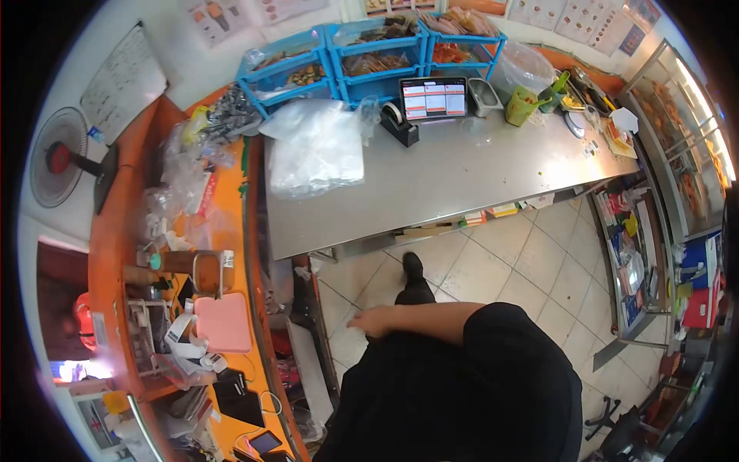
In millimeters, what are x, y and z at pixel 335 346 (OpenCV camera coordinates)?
(-314, 723, 1488)

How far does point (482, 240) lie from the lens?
1517 millimetres

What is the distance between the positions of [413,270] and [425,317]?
93.6 cm

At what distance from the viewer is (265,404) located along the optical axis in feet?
2.087

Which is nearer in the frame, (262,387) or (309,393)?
(262,387)

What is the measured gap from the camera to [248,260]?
2.453 ft

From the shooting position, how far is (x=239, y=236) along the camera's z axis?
0.754 meters

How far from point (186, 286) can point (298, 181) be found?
718 mm

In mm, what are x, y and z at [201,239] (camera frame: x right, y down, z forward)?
(-725, -3, 750)

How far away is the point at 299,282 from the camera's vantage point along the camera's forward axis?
1479 mm

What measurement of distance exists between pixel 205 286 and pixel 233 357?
288mm

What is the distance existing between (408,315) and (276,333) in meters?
1.081

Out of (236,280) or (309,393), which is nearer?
(236,280)

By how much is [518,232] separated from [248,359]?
5.672ft

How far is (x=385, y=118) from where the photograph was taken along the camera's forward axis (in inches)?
30.34

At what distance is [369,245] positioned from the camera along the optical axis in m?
1.477

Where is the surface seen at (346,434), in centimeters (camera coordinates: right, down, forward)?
(-8.3, 45.4, 41.1)

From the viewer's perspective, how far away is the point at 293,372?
1064 mm

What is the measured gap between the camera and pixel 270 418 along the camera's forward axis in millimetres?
622

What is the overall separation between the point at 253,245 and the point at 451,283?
1223 millimetres
